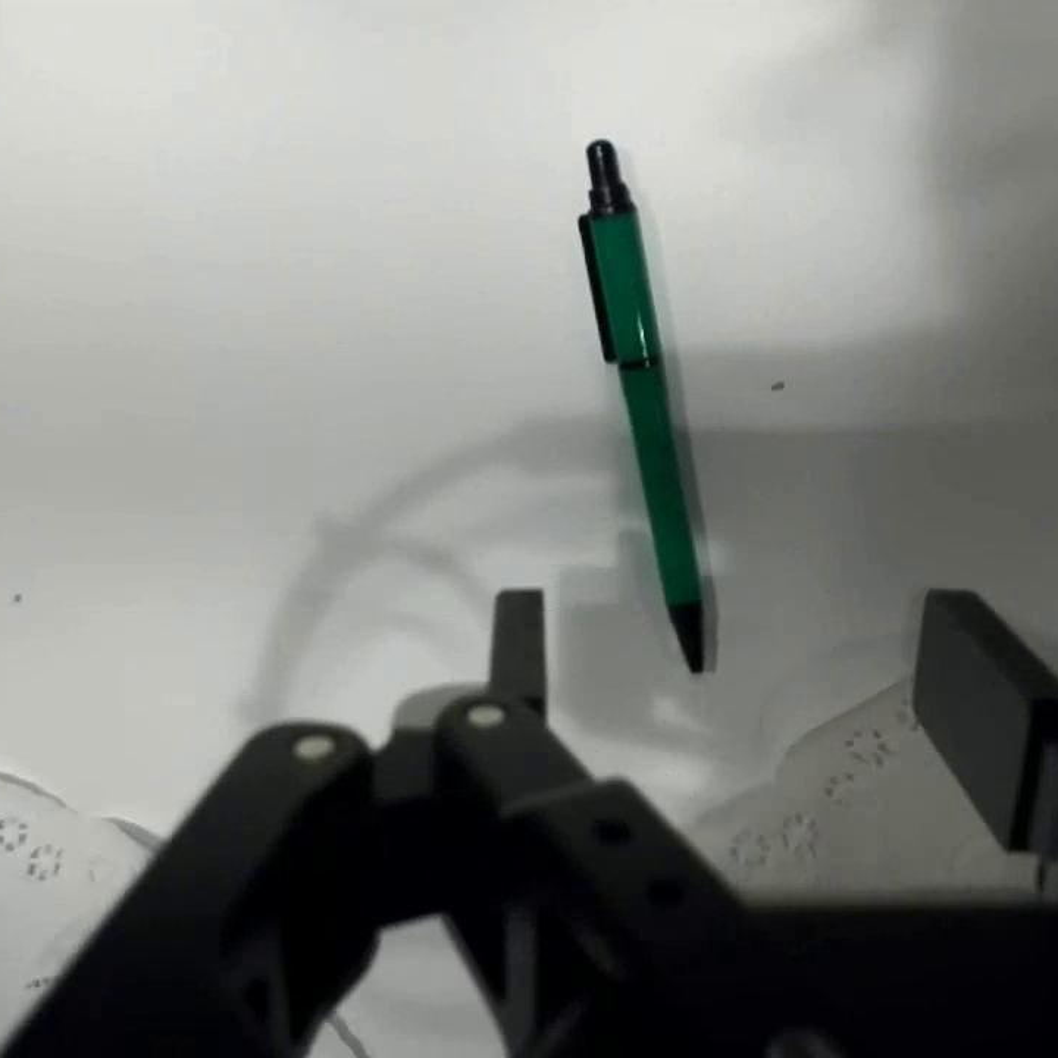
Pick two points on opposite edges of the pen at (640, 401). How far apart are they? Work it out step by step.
Real span ≈ 13.8 cm
Edges: (593, 143), (691, 671)
Span in pixels = √((691 - 593)² + (671 - 143)²) = 537 px
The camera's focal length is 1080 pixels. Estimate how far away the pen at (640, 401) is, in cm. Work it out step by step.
Depth = focal length · real span / span in pixels = 1080 · 13.8 / 537 = 27.8 cm
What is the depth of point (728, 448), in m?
0.28
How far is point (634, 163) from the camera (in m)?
0.26
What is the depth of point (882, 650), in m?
0.28
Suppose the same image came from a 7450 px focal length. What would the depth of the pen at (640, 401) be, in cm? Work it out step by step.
Depth = focal length · real span / span in pixels = 7450 · 13.8 / 537 = 191.5 cm
